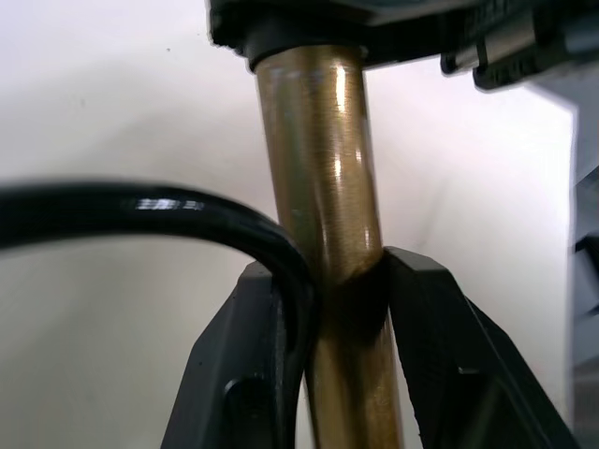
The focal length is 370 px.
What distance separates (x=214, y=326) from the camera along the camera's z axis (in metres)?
0.067

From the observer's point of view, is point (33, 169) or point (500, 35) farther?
point (33, 169)

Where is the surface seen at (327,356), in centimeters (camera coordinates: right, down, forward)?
(0.7, 3.2, 8.9)

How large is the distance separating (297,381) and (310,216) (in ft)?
0.125

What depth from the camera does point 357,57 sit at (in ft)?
0.285

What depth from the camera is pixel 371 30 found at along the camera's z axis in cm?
8.5

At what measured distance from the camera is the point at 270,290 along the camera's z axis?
7.4 cm

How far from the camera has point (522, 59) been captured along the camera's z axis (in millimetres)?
85

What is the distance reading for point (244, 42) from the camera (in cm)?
8.5

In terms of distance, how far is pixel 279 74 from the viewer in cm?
8.2

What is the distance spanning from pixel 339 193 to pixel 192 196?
0.036 m

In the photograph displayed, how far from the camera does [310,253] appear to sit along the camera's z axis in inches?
3.36

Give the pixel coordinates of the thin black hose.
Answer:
[140,210]

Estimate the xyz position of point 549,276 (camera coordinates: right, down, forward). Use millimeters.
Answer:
(180, 39, 262)

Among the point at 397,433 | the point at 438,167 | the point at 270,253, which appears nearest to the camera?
the point at 270,253

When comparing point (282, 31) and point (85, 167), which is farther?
point (85, 167)

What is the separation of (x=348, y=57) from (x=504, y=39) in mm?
38

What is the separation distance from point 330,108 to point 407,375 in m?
0.062
